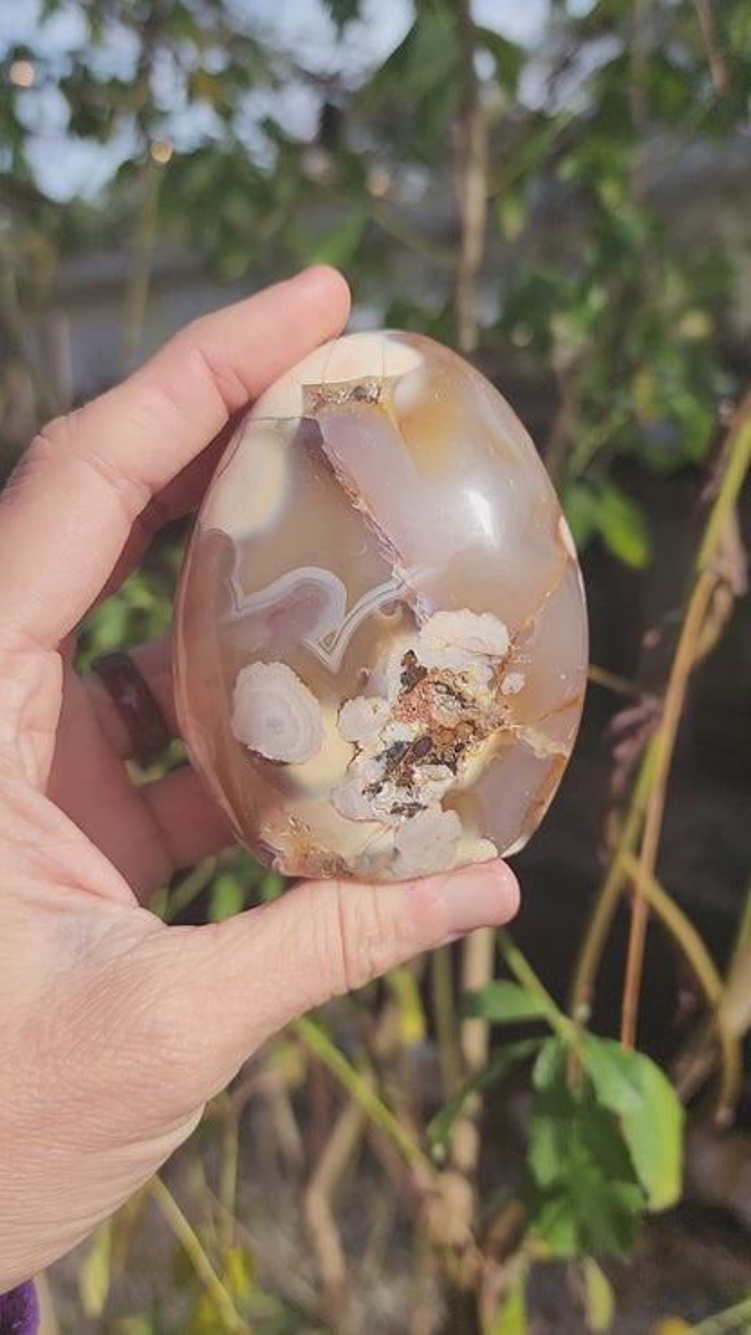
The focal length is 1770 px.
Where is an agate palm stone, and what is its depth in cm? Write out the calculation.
Location: (381, 619)
Opposite edges: (376, 879), (381, 332)
Size in pixels = √((381 − 376)² + (879 − 332)²) = 547 px
Physical size ≈ 8.9 cm
Depth = focal length × physical size ÷ size in pixels = 1770 × 8.9 ÷ 547 = 28.8 cm
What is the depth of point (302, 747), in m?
0.286
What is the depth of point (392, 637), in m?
0.282
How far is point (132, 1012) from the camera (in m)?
0.279
